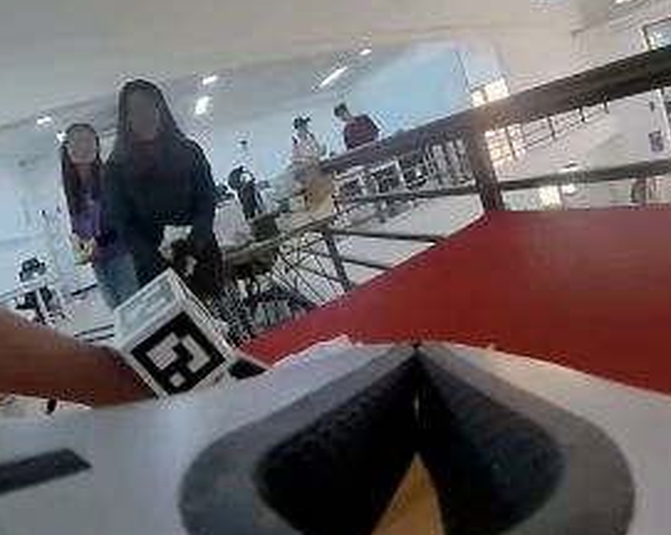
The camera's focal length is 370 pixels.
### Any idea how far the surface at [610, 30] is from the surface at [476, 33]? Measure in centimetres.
around 289.3 cm

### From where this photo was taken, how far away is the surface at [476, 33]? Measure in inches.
around 177.3 in

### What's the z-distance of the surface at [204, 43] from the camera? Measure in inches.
around 132.4 in

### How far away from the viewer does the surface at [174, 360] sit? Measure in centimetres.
around 29.2 cm

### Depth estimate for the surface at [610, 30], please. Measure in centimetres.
around 456.7 cm

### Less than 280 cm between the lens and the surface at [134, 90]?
yes

